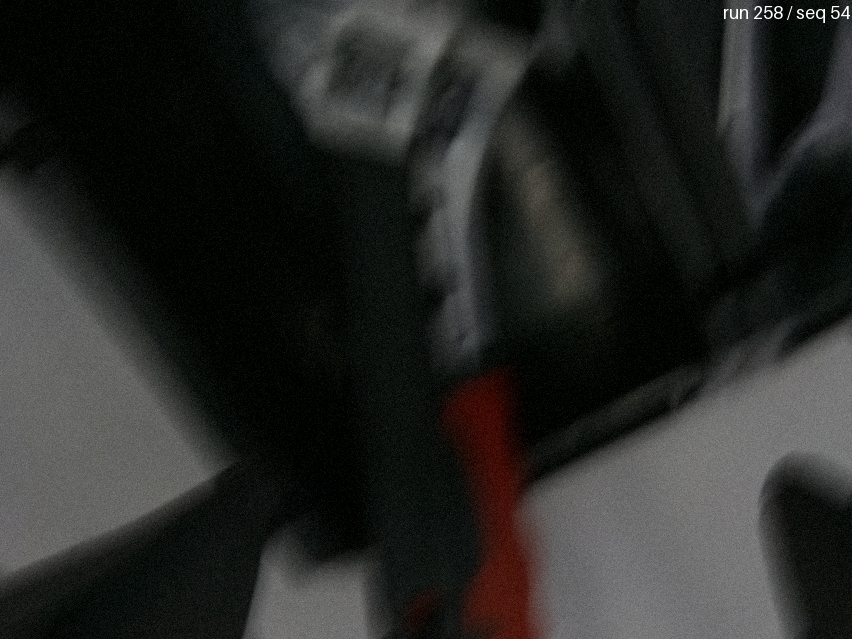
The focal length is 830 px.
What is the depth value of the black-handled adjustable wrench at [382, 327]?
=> roughly 19.8 centimeters
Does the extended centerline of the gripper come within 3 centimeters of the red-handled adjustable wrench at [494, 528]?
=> nope
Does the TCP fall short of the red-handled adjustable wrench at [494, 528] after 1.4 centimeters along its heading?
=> yep
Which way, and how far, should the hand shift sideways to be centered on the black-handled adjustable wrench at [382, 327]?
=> left by 3.3 centimeters
